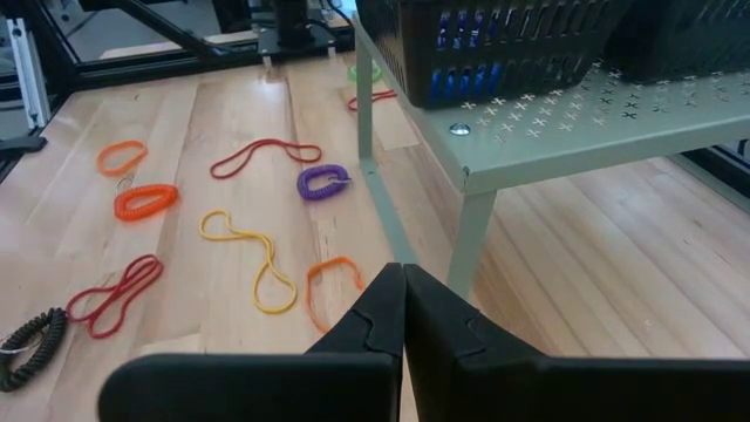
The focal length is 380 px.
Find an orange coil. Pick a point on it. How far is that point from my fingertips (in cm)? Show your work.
Where the fingertips would meet: pixel (408, 277), depth ≈ 10.9 cm
Orange coil: pixel (165, 191), depth ≈ 38.9 cm
Ahead = object depth - fingertip depth = 38.9 - 10.9 = 28.0 cm
Right of the fingertips ≈ -22.2 cm
Down from the fingertips ≈ -4.0 cm
Straight-line distance = sqrt(ahead^2 + right^2 + down^2) = sqrt(28.0^2 + (-22.2)^2 + (-4.0)^2) = 36.0 cm
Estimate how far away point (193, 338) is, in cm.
27.0
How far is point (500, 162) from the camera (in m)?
0.151
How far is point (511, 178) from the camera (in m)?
0.153
